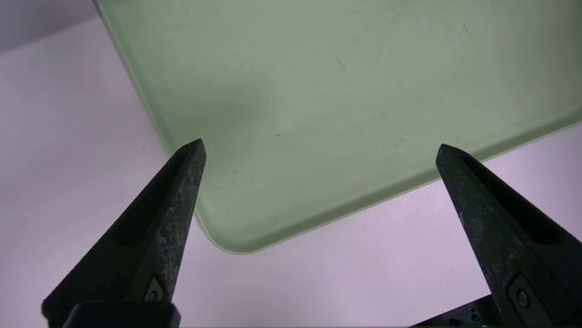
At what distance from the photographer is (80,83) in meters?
0.253

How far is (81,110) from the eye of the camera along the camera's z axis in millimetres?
257

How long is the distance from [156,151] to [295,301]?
187mm

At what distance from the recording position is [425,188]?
28.5 cm

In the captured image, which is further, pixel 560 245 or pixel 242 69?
pixel 242 69

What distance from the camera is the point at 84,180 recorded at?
0.266m

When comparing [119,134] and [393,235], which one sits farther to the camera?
[393,235]

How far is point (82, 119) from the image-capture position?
258 millimetres

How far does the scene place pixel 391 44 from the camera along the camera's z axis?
0.852 feet

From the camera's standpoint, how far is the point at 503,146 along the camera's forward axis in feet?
0.921

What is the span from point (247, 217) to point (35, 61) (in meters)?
0.212

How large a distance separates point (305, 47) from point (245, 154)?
0.336 ft

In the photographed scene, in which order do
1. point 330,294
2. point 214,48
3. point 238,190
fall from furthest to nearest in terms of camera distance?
point 330,294, point 238,190, point 214,48

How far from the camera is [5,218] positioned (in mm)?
268

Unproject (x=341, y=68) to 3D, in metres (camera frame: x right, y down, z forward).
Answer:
(0.042, -0.080, 0.261)

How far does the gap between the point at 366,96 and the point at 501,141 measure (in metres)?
0.135

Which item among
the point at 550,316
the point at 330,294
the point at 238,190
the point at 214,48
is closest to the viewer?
the point at 550,316

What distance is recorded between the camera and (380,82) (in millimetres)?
265

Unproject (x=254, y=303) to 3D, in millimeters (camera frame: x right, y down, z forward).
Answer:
(-35, 131, 294)

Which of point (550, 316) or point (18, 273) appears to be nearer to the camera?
point (550, 316)

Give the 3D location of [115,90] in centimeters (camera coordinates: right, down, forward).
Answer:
(-14.3, -6.0, 25.6)

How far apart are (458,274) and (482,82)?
0.602 feet

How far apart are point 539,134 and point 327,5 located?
225 millimetres
